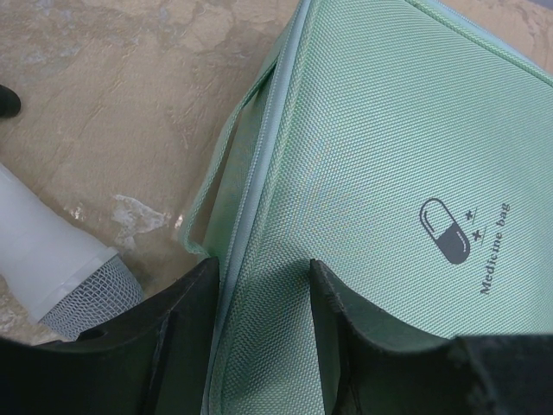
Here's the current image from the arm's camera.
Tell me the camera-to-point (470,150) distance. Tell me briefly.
Around 7.2 inches.
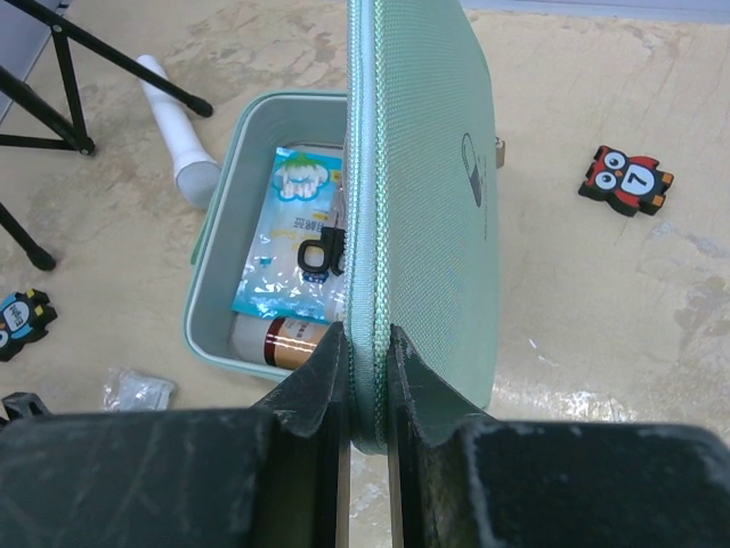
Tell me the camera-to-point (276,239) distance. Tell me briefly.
Around 16.7 inches.
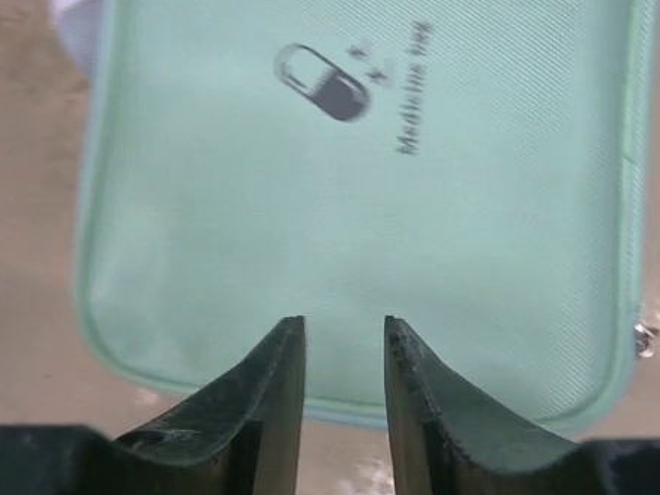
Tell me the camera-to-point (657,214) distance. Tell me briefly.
Around 11.5 inches.
